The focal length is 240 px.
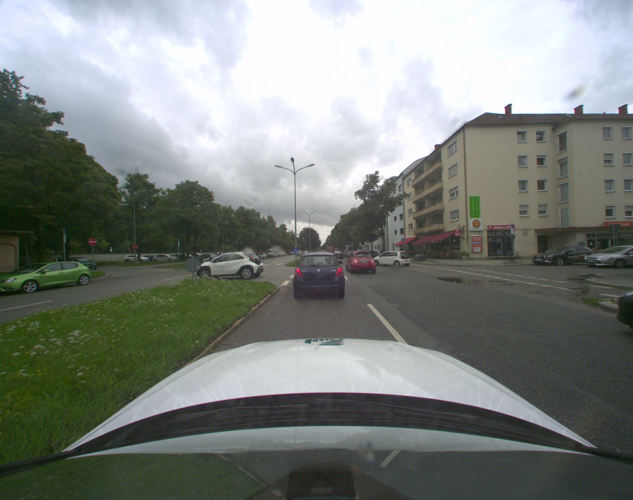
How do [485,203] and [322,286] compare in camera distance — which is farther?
[485,203]

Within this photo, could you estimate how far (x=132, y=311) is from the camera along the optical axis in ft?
16.8

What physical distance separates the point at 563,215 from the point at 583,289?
24728mm

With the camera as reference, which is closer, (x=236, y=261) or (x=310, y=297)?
(x=310, y=297)

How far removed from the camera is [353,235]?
5083 cm

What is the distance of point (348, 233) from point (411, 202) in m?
18.2

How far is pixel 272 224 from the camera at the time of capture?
7590 cm

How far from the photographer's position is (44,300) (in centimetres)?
857

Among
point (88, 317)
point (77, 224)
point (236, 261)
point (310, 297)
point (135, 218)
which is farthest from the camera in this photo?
point (135, 218)

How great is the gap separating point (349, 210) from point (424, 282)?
48.2 m

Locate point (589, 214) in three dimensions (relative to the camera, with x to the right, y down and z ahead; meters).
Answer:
(27.77, -3.45, 24.53)

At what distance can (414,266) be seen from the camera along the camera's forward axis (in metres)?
21.6

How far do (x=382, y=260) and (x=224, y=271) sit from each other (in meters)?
15.0

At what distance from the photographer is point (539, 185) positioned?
92.6 ft

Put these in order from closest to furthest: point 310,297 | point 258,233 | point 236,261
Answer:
point 310,297 < point 236,261 < point 258,233

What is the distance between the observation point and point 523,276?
12.5m

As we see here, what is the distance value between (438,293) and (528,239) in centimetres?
2602

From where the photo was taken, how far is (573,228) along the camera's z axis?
24.1 metres

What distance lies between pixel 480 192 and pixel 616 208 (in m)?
13.3

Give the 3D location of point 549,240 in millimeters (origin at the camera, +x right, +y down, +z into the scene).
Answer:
(26184, -894, 27185)

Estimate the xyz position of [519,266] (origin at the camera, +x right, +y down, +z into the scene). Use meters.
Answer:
(15.02, 1.36, 17.95)

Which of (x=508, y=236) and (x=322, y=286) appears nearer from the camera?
(x=322, y=286)

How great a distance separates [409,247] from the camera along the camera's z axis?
4377 cm
